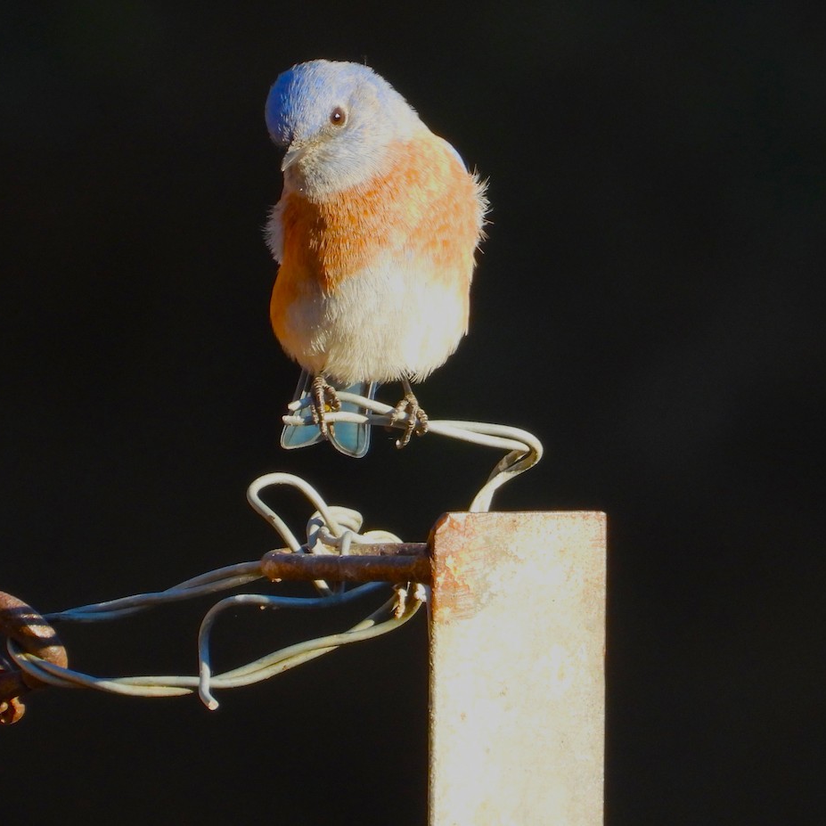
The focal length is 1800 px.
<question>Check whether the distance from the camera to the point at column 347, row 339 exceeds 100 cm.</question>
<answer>no</answer>
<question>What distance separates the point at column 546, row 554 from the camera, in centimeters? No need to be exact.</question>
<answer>32 cm, roughly.</answer>
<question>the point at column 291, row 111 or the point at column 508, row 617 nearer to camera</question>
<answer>The point at column 508, row 617 is nearer the lens.</answer>
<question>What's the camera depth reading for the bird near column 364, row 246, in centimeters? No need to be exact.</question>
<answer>Around 54 cm.</answer>
